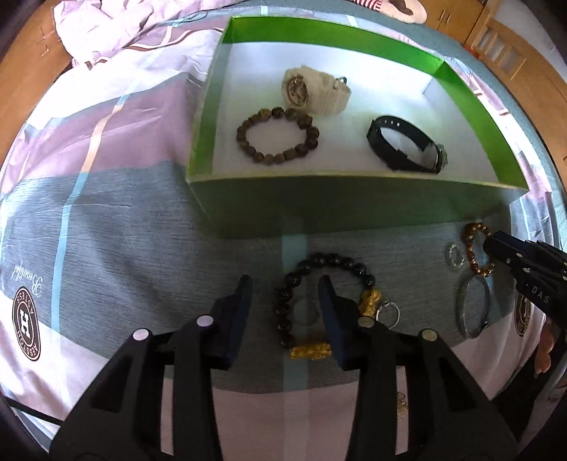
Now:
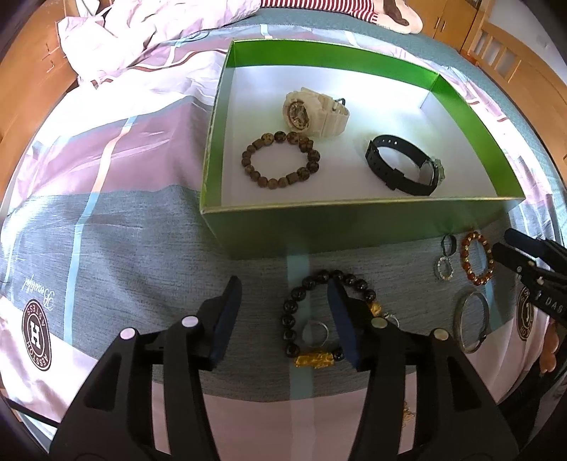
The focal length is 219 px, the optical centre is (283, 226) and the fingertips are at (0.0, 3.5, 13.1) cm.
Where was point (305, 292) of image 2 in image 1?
[300, 278]
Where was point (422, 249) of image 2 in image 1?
[424, 235]
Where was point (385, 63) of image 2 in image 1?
[388, 46]
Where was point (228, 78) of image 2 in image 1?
[224, 53]
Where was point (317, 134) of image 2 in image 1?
[317, 111]
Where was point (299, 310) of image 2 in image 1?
[294, 296]
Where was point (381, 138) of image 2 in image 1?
[383, 118]
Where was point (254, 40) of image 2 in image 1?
[254, 16]
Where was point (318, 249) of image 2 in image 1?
[315, 230]
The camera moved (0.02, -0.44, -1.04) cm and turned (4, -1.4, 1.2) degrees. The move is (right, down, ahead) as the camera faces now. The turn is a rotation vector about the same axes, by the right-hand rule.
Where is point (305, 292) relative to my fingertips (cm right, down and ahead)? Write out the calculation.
Same point in image 1: (300, 278)
Lens distortion: small
With the camera's turn undone = (300, 278) rotated by (-4, 1.4, -1.2) degrees = (307, 294)
Shift in x = 307 - 305 = 2 px, too small to triangulate
Depth by eye ≈ 14.0 cm
Right of the camera ≈ 1.5 cm
Down from the camera ≈ 4.4 cm
From the fingertips = (right, down, depth) - fingertips = (1.5, 4.4, 14.0) - (0.0, 3.5, 13.1) = (1.5, 0.9, 0.9) cm
Would the fingertips close on that exact spot? maybe
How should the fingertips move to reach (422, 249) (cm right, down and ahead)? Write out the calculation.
Same point in image 1: (424, 235)
Lens distortion: too large to triangulate
Depth by eye ≈ 15.9 cm
Right of the camera ≈ 11.9 cm
Down from the camera ≈ 2.0 cm
From the fingertips = (right, down, depth) - fingertips = (11.9, 2.0, 15.9) - (0.0, 3.5, 13.1) = (11.9, -1.5, 2.8) cm
Would the fingertips close on that exact spot? no
